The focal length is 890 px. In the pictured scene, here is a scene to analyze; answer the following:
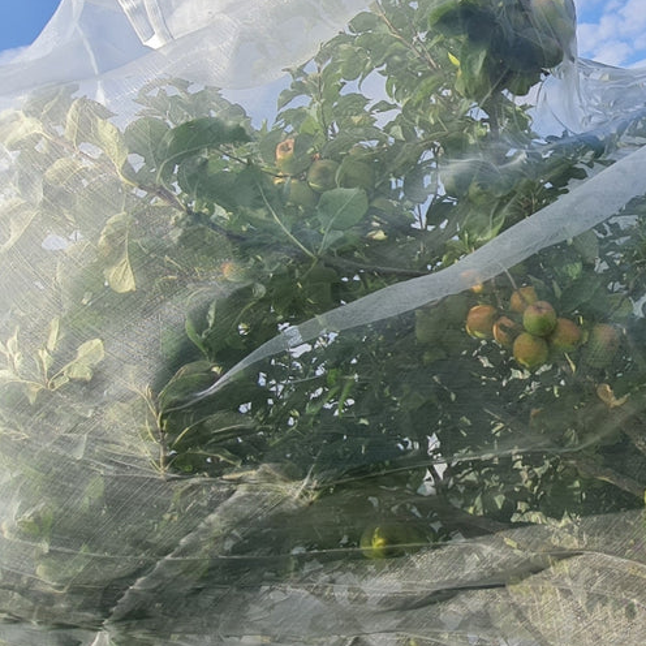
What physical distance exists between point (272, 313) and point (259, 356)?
0.17 ft

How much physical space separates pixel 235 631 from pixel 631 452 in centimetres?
55

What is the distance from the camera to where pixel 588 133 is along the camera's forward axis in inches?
47.2

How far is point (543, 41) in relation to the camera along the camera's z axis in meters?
1.20

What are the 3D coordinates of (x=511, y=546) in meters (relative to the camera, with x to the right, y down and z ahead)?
(0.22, 0.26, 1.07)

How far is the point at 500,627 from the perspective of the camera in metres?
1.12

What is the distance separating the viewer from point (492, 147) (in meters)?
1.11

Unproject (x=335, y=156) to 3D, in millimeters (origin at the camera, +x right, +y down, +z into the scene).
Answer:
(15, -199, 1054)

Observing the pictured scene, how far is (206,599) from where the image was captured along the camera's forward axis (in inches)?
44.9

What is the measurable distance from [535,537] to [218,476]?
380 millimetres

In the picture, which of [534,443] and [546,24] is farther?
[546,24]

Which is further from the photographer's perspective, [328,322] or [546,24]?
[546,24]

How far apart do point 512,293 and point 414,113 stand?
280mm

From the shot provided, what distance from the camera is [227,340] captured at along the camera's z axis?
994 millimetres

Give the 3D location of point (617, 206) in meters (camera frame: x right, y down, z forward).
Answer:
(0.34, -0.13, 1.02)

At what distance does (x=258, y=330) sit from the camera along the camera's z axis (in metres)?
1.02

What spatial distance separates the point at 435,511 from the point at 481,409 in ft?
0.45

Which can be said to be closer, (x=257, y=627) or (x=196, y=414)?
(x=196, y=414)

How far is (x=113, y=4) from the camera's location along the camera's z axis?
1.19 metres

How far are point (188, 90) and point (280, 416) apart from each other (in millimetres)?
406

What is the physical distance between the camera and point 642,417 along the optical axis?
102 centimetres
